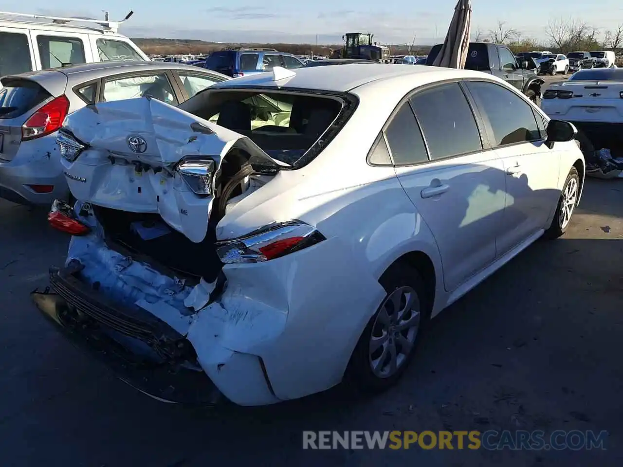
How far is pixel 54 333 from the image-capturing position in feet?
11.4

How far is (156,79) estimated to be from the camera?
596 cm

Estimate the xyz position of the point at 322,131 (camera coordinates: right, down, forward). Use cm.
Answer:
(6, -54, 279)

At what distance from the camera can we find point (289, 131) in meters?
3.17

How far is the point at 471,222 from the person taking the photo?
325 centimetres

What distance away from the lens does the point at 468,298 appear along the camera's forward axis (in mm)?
3992

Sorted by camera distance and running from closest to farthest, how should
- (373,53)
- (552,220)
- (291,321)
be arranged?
1. (291,321)
2. (552,220)
3. (373,53)

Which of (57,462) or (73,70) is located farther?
(73,70)

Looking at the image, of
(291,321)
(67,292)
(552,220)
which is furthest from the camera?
(552,220)

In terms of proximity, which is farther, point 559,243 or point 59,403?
point 559,243

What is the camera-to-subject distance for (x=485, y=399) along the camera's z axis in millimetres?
2869

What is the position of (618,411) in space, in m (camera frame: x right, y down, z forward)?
(1.61, 0.93, 2.77)

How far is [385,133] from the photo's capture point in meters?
2.83

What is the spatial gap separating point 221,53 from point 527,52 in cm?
3920

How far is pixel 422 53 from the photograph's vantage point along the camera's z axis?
253 feet

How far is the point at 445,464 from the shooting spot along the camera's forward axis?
2.45 m

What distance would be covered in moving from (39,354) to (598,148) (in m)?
7.98

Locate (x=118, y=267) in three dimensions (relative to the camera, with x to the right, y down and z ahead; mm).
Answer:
(-1044, 183, 2859)

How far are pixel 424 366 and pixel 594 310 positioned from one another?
1529mm

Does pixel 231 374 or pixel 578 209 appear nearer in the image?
pixel 231 374

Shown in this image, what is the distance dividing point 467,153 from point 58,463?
2.81 meters

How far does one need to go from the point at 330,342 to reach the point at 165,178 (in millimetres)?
1093

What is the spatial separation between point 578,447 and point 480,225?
137cm
